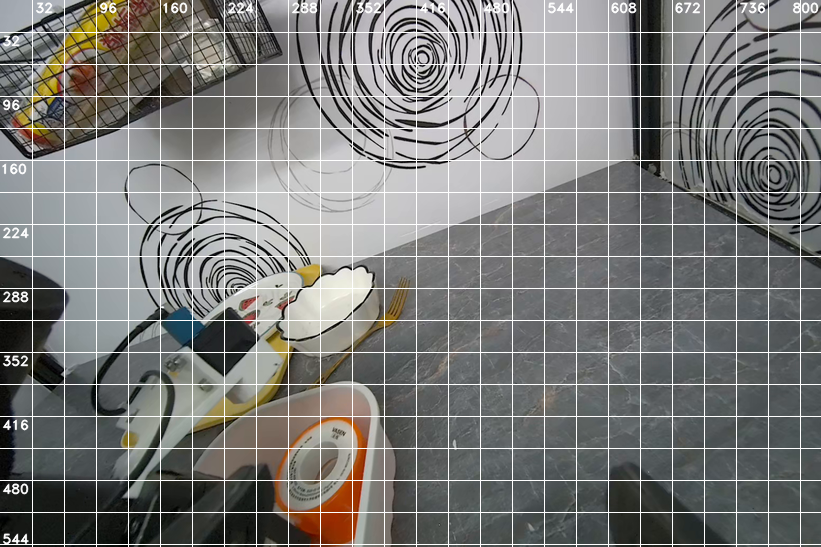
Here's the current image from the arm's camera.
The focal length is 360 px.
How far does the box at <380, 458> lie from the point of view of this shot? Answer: 0.249 meters
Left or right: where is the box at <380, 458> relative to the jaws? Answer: left
